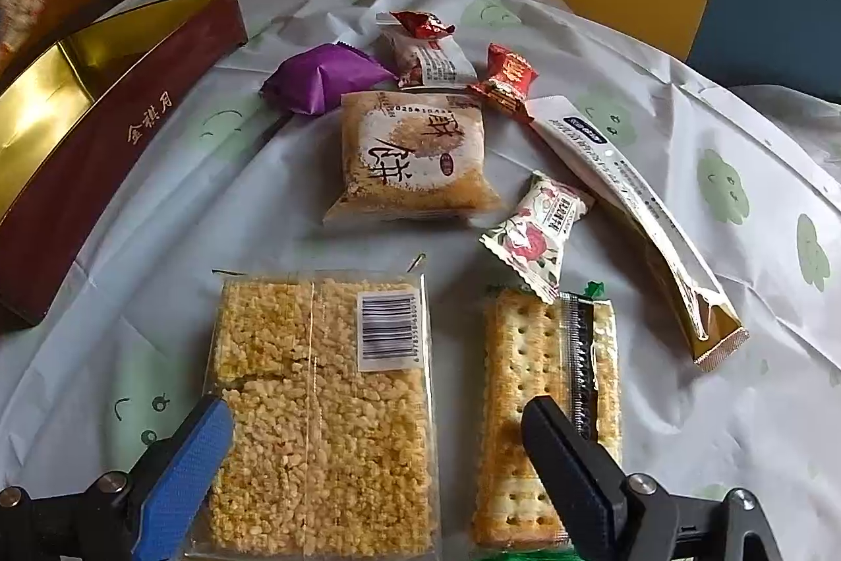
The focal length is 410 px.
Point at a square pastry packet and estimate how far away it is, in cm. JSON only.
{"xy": [412, 154], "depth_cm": 16.0}
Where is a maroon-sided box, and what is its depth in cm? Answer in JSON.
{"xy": [76, 154], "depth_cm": 16.0}
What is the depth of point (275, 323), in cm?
12.9
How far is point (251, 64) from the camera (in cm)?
24.4
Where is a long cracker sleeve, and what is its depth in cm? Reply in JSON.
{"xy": [521, 362], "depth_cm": 12.5}
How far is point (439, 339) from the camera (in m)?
0.147
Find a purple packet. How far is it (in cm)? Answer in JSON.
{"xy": [326, 78], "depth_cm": 19.6}
